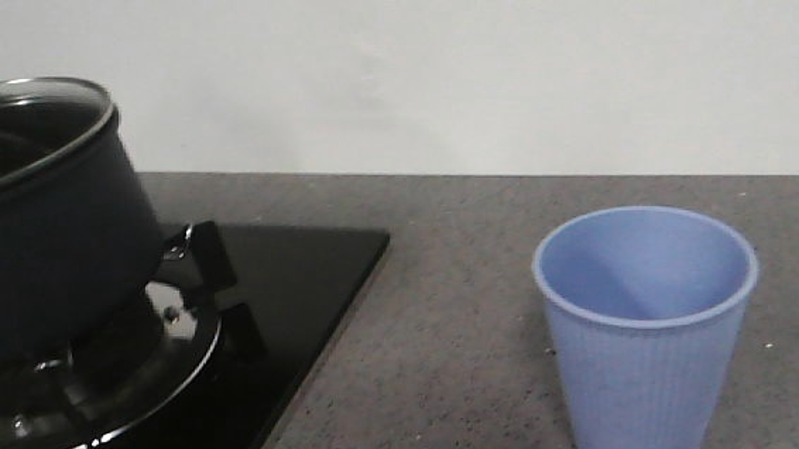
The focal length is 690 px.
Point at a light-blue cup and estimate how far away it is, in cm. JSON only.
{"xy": [645, 340], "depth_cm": 24.2}
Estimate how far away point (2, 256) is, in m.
0.308
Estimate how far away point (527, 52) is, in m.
0.511
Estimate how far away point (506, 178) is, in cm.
56.4
